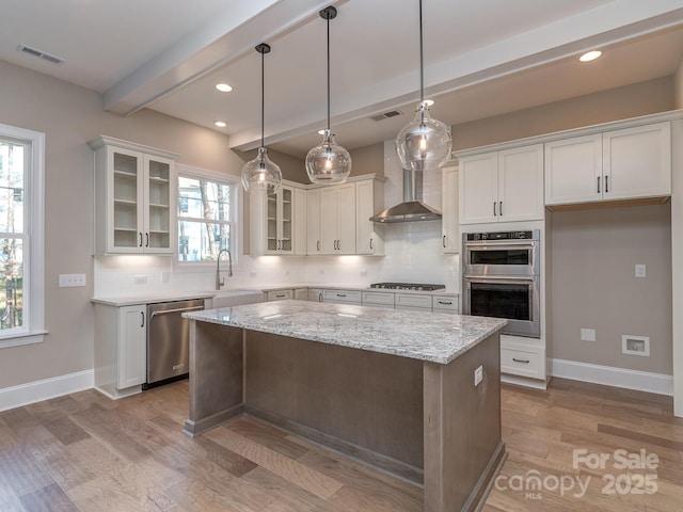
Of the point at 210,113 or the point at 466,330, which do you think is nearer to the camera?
the point at 466,330

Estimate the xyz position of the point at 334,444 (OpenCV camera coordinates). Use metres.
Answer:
(-0.05, 1.25, 2.46)

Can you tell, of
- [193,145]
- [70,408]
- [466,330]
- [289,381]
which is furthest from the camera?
[193,145]

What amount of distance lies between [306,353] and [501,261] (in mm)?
2354

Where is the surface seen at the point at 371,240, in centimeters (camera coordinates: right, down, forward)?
(43, -22, 526)

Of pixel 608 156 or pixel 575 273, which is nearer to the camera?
pixel 608 156

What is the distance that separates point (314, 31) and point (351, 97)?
3.46 ft

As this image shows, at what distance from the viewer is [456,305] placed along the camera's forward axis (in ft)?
13.7

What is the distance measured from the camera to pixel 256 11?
234 cm

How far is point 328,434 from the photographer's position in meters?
2.50

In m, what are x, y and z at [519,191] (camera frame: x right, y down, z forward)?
(1.81, -0.66, 3.77)

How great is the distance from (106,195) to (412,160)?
311cm

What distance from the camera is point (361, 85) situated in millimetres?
3680

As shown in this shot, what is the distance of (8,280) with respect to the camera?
3.36m

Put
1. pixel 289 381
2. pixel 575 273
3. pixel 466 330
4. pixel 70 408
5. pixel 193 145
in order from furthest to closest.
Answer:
pixel 193 145 → pixel 575 273 → pixel 70 408 → pixel 289 381 → pixel 466 330

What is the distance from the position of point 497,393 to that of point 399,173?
11.8ft

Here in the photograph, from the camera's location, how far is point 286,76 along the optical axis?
11.6 ft

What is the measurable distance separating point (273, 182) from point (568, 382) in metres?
3.59

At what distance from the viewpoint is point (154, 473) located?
2236 millimetres

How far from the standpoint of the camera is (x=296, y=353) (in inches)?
105

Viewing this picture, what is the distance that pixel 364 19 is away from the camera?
2.70 metres

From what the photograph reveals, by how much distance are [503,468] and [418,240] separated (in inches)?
126

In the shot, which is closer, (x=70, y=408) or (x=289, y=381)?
(x=289, y=381)
